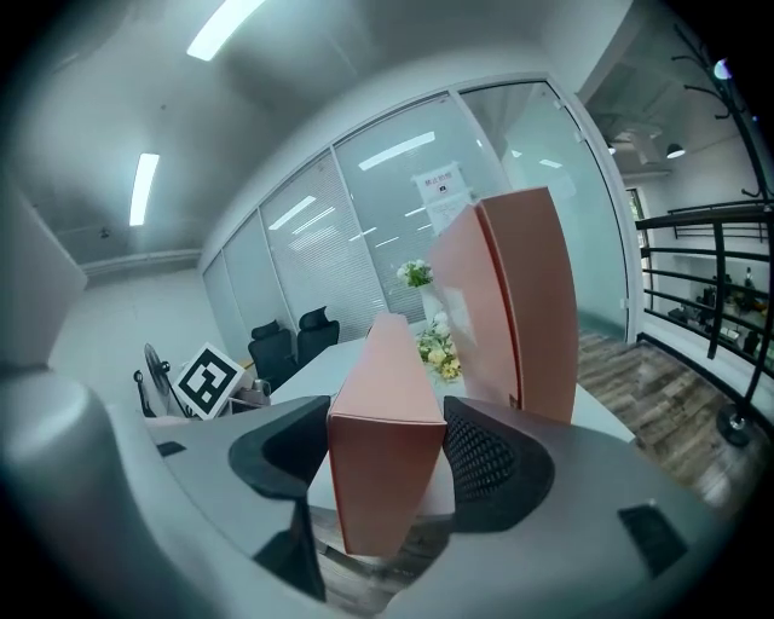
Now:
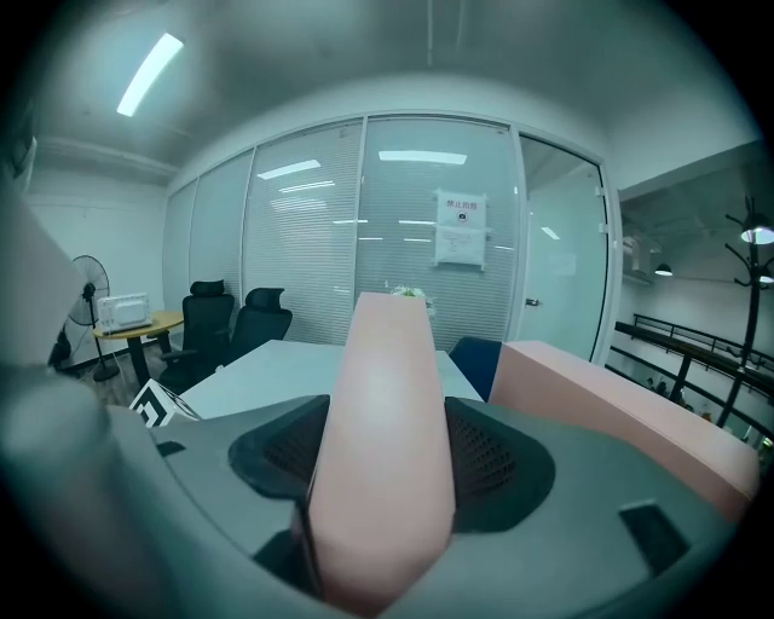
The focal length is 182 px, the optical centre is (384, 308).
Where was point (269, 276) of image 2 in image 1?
[312, 302]
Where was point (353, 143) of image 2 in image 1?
[332, 170]
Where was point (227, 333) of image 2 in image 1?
[293, 356]
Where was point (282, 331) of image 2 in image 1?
[335, 338]
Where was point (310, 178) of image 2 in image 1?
[313, 212]
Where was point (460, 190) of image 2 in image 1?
[431, 168]
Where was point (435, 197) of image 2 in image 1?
[415, 183]
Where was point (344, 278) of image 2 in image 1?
[370, 280]
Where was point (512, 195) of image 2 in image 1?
[478, 148]
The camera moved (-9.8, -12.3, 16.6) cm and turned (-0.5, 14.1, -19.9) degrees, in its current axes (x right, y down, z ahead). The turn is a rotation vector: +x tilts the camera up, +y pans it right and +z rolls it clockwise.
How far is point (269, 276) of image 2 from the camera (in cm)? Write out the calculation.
Match in image 1: (312, 302)
Lens distortion: too large to triangulate
Depth by eye ≈ 135.7 cm
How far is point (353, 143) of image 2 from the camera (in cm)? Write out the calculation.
Match in image 1: (332, 170)
Lens distortion: too large to triangulate
Depth by eye ≈ 107.8 cm
